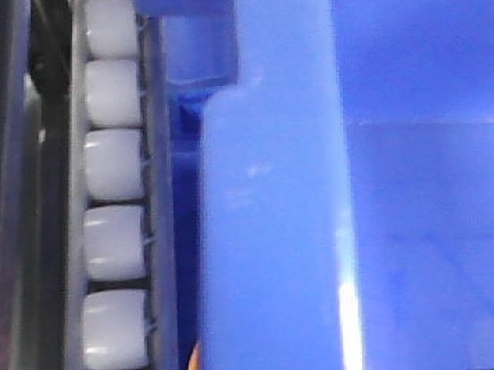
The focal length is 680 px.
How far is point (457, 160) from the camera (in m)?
0.30
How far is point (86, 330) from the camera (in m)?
0.26
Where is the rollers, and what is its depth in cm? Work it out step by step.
Pixel: (114, 164)
Edges: (112, 129), (115, 201)
Size in the image = √((115 − 112)² + (201 − 129)²) = 72 px
Actual size ≈ 3.2 cm
Depth = focal length × actual size / size in the image = 680 × 3.2 / 72 = 30.2 cm
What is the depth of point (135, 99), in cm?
30.5
